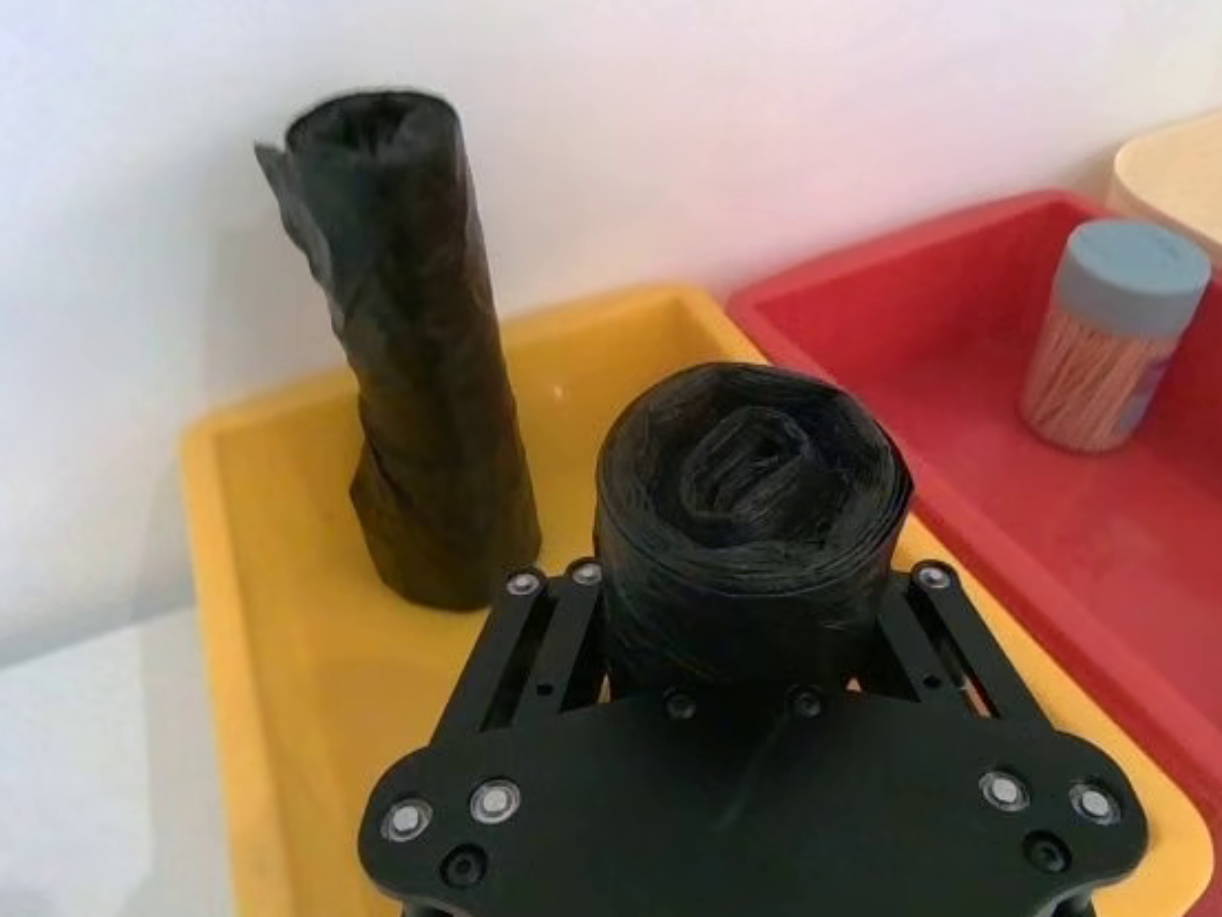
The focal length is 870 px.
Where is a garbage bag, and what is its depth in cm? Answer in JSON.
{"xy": [752, 487], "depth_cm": 12.9}
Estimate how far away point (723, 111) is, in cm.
29.7
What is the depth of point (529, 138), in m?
0.269
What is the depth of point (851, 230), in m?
0.360
